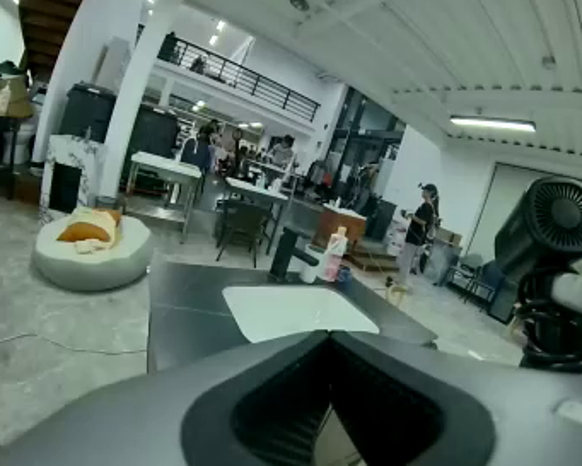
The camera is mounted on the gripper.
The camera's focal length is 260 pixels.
[INFO] estimated 3D distance, the dark sink counter at [193, 296] to the spot at pixel [512, 197] (metres): 5.13
[INFO] the spot at pixel [388, 104] camera depth (metres): 3.67
[INFO] the dark sink counter at [193, 296] distance from viewpoint (metres): 0.64
[INFO] sensor-to-spot at pixel [512, 197] distance (metres): 3.53
[INFO] Euclidean distance the spot at pixel [144, 108] to the spot at pixel [451, 82] (metres): 3.75
[INFO] viewer distance to the spot at pixel [412, 65] (metres): 2.59
